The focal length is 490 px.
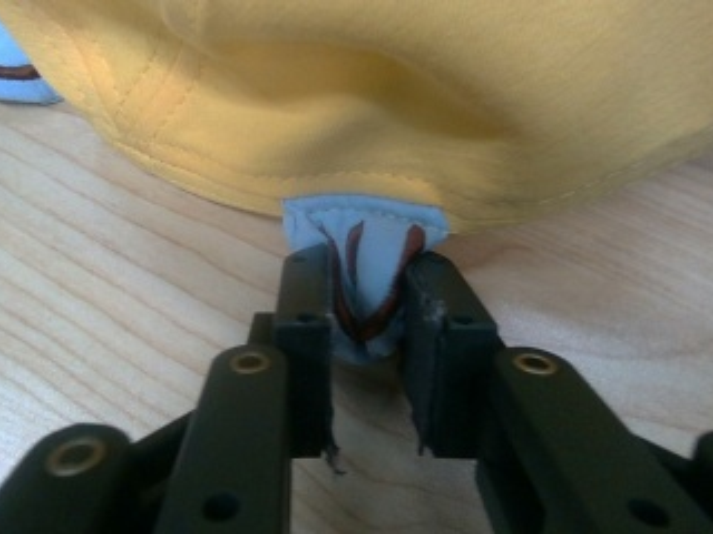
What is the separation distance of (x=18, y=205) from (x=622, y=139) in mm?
141

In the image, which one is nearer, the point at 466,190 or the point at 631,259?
the point at 466,190

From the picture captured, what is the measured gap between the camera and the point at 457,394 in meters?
0.08

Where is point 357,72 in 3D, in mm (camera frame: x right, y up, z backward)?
(0, 34, -85)

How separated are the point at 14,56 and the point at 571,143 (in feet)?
0.46

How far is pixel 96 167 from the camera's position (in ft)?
0.42

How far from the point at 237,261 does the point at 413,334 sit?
0.05m

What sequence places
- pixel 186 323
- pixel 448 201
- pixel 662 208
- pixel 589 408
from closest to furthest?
pixel 589 408
pixel 448 201
pixel 186 323
pixel 662 208

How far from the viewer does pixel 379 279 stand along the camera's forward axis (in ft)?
0.30

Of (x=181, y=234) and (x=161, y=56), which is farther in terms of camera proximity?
(x=181, y=234)

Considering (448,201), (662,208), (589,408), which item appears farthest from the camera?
(662,208)

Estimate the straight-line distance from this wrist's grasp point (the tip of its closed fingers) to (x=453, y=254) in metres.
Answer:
0.03

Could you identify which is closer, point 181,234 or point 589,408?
point 589,408

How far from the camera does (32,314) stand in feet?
0.36

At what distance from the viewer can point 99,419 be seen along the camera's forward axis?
0.339ft

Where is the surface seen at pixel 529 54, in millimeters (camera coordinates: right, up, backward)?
(25, 31, -73)

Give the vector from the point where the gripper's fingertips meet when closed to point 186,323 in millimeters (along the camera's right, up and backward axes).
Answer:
(-40, -7, -1)

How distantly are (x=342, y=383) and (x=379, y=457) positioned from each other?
0.02 m

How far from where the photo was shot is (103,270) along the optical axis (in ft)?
0.38

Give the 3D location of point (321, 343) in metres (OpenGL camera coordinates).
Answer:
(-0.005, -0.012, -0.073)

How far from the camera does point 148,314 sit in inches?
4.48

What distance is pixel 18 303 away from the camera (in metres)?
0.11

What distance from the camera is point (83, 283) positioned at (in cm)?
11.5

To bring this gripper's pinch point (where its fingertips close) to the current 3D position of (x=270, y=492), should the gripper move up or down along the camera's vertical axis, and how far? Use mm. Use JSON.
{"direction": "down", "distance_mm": 17}

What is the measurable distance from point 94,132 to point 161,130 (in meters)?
0.04

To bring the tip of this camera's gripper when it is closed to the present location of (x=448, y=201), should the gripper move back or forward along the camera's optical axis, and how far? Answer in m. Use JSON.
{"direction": "back", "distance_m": 0.023}
